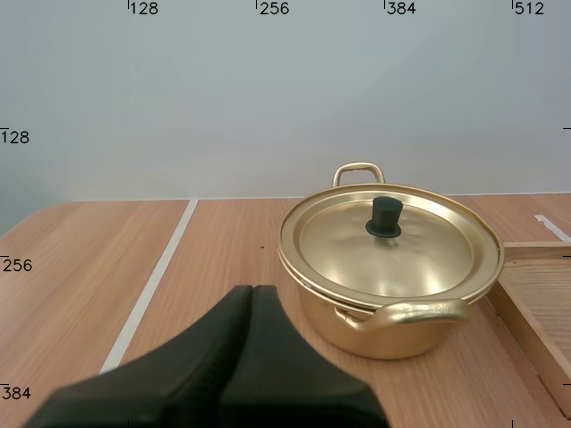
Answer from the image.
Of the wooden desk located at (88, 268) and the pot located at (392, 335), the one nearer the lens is the pot.
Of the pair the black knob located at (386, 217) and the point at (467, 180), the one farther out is the point at (467, 180).
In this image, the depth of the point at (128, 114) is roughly 16.9 inches.
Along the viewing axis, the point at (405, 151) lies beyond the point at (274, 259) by 3.2 inches.
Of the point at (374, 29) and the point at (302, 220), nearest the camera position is the point at (302, 220).
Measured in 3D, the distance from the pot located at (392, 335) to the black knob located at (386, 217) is 3.3 inches.
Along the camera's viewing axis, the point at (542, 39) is 14.9 inches out.
